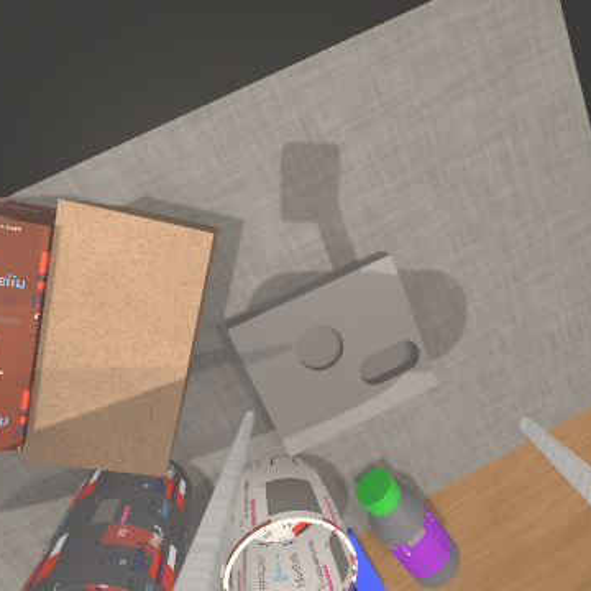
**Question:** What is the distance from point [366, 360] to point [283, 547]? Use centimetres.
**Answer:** 15.8 cm

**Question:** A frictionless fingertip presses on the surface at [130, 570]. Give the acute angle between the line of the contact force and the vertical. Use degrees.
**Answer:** 90°

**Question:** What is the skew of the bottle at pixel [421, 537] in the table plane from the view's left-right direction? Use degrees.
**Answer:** 53°

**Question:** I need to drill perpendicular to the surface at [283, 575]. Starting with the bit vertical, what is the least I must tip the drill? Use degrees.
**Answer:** 85°

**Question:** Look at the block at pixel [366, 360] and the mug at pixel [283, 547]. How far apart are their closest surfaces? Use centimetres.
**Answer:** 0.9 cm

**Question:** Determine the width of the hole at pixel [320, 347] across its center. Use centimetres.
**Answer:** 3.3 cm

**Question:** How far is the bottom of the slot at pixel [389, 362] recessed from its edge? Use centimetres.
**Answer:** 1.1 cm

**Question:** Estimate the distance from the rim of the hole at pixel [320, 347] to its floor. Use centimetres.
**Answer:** 0.6 cm

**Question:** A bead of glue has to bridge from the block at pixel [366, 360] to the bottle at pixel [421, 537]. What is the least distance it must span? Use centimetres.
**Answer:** 4.7 cm

